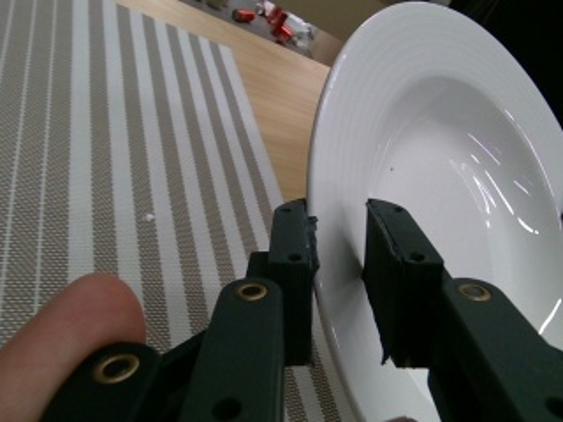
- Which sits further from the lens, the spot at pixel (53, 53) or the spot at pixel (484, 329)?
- The more distant is the spot at pixel (53, 53).
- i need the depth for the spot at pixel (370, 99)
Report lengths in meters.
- 0.126 metres, roughly.
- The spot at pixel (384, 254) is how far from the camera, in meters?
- 0.083 metres from the camera.
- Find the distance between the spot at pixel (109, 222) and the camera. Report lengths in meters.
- The camera is 0.218 metres from the spot at pixel (109, 222).
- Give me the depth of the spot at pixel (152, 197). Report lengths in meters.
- Its depth is about 0.243 metres.
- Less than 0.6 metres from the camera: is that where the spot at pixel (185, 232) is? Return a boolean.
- True
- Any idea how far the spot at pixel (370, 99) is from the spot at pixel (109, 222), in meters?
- 0.161 metres or so.
